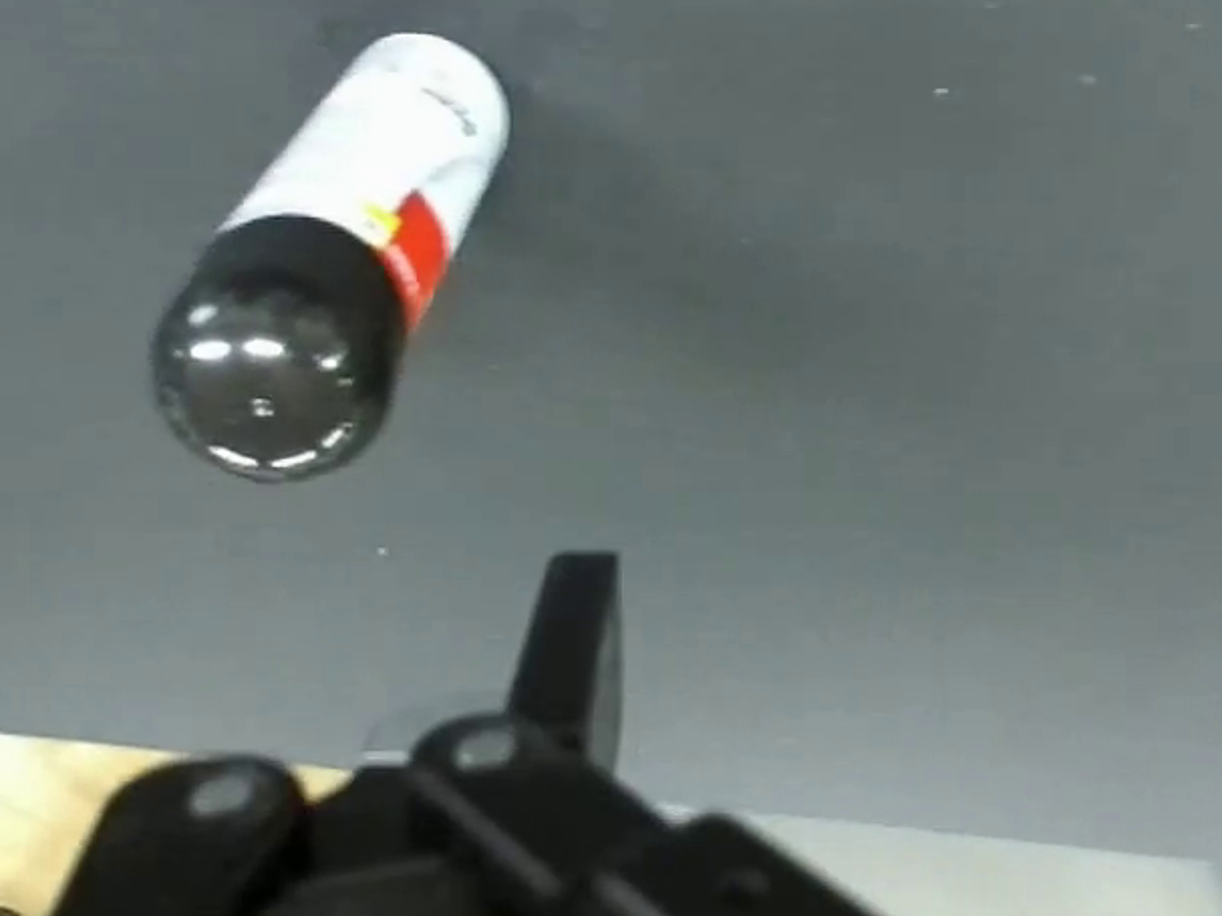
Query: 40 mm of clearance, enough for the black cap? (Y/N)
Result: N.
Query: Where along the depth axis is the black cap, counting from the camera? Reply in plain English.
Result: From the look of it, the black cap is 318 mm from the camera.
